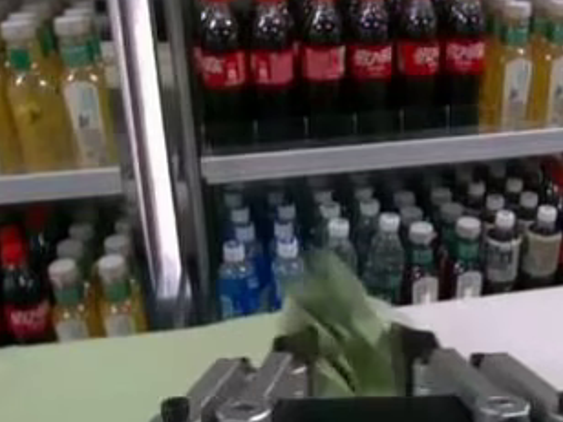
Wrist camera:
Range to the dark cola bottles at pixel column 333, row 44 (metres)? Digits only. 0.845
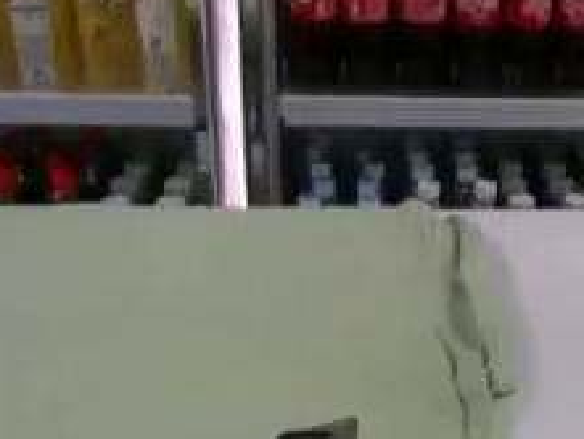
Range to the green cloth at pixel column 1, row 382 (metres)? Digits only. 0.486
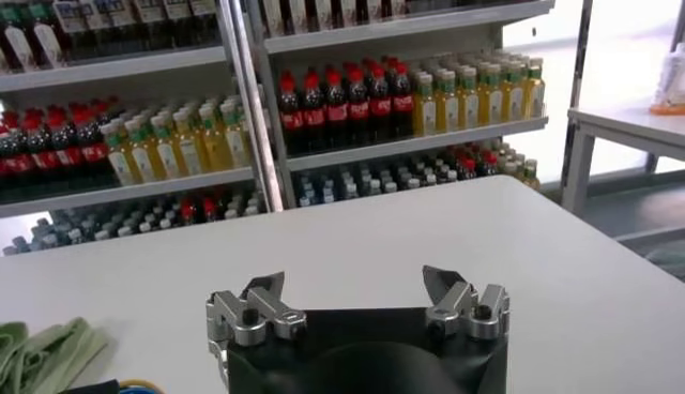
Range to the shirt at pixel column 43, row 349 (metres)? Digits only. 0.369
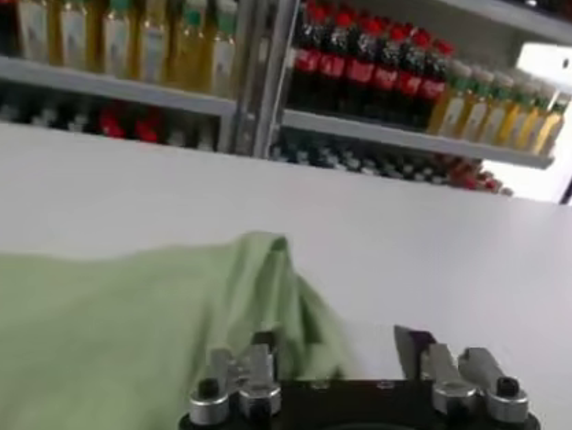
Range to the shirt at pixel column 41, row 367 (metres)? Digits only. 0.234
